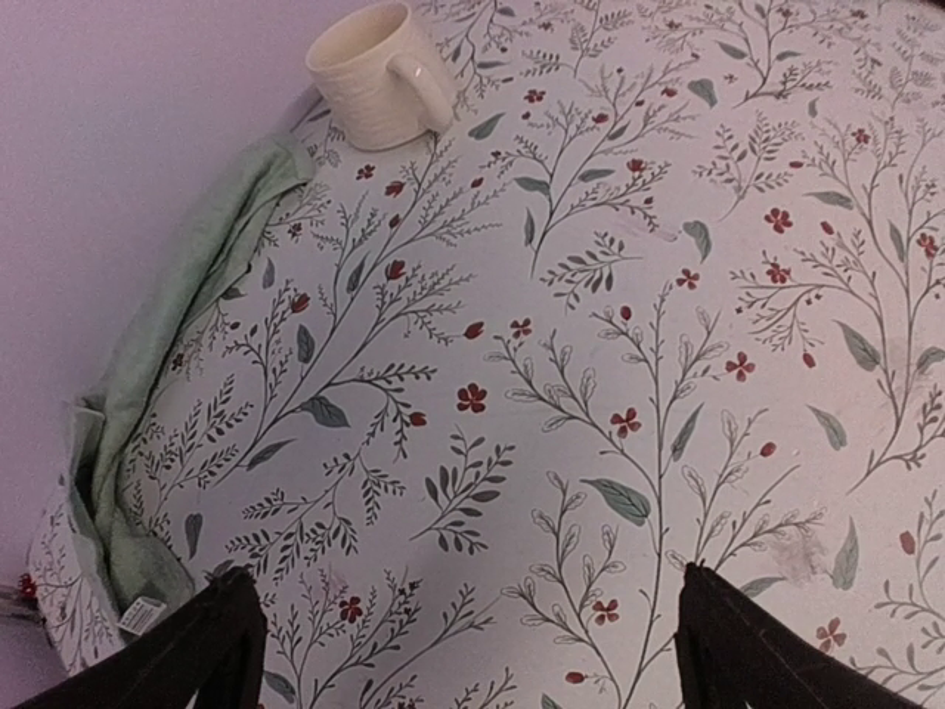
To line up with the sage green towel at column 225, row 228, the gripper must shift left.
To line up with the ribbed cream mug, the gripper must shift left.
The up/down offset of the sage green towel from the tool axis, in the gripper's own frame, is 16 mm up.
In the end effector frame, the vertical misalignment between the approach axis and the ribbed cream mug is 122 mm up.
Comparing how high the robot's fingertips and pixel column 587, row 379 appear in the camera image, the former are lower.
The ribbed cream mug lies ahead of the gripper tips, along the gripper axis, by 297 mm.
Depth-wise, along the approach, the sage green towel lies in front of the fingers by 313 mm.
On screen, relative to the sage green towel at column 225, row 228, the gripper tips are lower.
